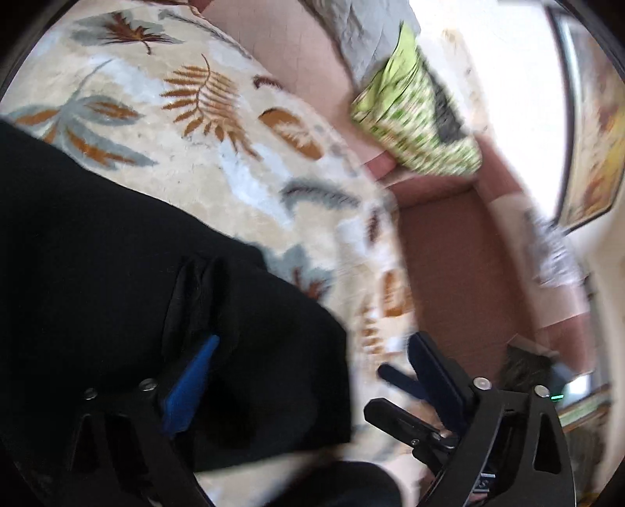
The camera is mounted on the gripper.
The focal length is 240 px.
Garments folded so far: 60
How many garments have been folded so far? So far, 60 garments have been folded.
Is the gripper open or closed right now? It is open.
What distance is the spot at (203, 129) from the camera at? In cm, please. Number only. 18.5
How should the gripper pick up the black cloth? Pinch a raised fold of the cloth and lift it slowly so it doesn't drag the fabric underneath.
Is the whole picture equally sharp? No, parts of it look soft or blurry, including the background on the right.
